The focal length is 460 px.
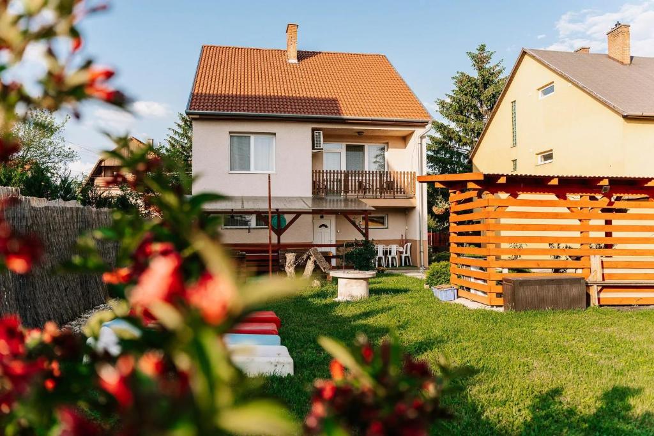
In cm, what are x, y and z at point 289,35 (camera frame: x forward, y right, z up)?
(2220, -180, 881)

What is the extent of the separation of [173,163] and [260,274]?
49.9 feet

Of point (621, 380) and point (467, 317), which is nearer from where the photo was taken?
point (621, 380)

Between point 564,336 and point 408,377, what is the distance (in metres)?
7.27

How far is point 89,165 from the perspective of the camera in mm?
38406

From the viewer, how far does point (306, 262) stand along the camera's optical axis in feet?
48.5

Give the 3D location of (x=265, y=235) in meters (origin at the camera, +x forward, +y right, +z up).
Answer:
(18.34, -2.46, -0.69)

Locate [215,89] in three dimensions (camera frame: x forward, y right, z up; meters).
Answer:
(19.06, -4.62, 5.34)

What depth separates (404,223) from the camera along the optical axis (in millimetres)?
21156

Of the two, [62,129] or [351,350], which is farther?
[62,129]

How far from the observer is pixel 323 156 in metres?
20.4

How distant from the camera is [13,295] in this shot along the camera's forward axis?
5.68m

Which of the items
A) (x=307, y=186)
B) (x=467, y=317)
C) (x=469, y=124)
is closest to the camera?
(x=467, y=317)

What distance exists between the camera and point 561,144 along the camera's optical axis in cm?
1942

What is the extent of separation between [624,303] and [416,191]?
1063 centimetres

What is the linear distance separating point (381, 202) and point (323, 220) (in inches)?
102

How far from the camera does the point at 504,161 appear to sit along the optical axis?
79.0 feet

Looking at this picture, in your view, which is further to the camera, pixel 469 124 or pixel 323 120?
pixel 469 124

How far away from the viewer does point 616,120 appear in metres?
16.2

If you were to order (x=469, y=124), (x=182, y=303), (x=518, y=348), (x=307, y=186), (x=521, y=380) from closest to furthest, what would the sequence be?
1. (x=182, y=303)
2. (x=521, y=380)
3. (x=518, y=348)
4. (x=307, y=186)
5. (x=469, y=124)

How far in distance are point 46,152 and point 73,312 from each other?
26111mm

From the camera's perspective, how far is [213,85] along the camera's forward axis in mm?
19297

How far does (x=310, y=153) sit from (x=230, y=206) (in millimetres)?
4307
